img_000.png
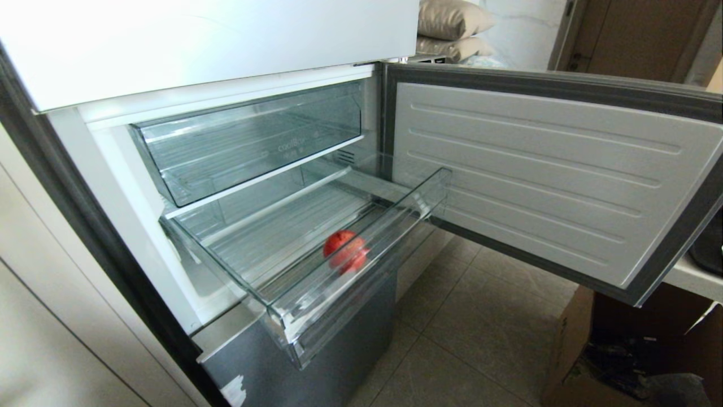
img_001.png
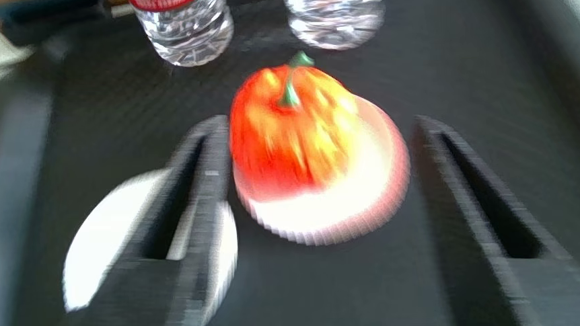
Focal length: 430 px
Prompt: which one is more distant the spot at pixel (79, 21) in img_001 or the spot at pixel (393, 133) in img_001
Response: the spot at pixel (79, 21) in img_001

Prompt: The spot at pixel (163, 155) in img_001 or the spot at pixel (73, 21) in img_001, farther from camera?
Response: the spot at pixel (73, 21) in img_001

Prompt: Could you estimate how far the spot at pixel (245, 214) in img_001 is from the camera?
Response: about 28.3 centimeters

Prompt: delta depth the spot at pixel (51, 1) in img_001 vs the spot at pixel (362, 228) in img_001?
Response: about 13.1 centimeters

